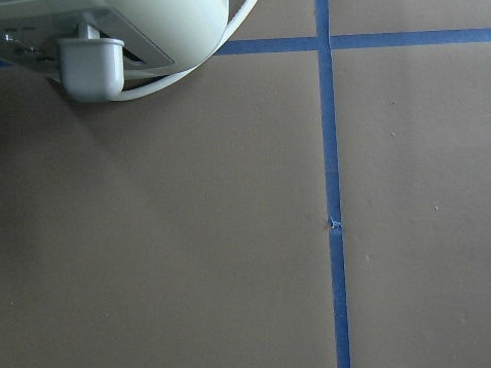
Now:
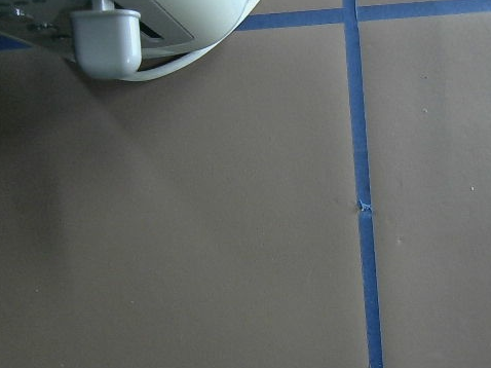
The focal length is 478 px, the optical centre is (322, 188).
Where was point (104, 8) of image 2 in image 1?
[90, 37]
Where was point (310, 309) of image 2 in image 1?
[282, 323]
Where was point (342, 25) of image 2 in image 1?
[316, 52]
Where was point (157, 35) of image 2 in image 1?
[139, 59]
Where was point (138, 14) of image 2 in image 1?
[121, 43]
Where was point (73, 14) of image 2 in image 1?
[60, 41]
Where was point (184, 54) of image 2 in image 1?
[164, 76]
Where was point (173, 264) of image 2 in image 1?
[148, 278]
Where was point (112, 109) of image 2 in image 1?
[93, 127]
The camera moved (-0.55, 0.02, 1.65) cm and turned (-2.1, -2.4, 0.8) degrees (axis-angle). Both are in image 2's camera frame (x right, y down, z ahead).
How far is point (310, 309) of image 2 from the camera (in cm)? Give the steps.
Same point in image 1: (282, 323)
Lens distortion: small
Corrected for the turn = (282, 323) rotated by (2.1, 2.4, -0.8) degrees = (304, 304)
Disparity in x = 304 - 310 = -6 px, too small to triangulate
Estimated depth ≈ 33.9 cm
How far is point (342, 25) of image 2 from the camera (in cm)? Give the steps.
Same point in image 1: (316, 52)
Lens distortion: small
Corrected for the turn = (316, 52) rotated by (2.1, 2.4, -0.8) degrees = (334, 33)
Disparity in x = 334 - 342 = -8 px, too small to triangulate
Estimated depth ≈ 32.7 cm
